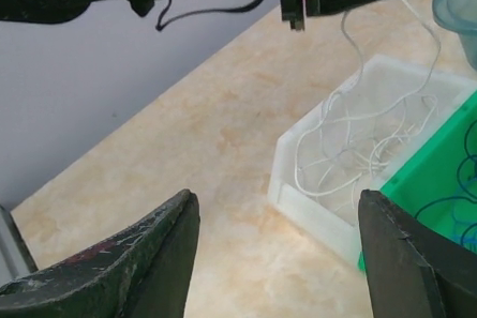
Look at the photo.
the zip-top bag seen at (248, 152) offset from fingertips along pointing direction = zip-top bag not visible
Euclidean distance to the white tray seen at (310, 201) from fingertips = 10.2in
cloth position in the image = cloth not found
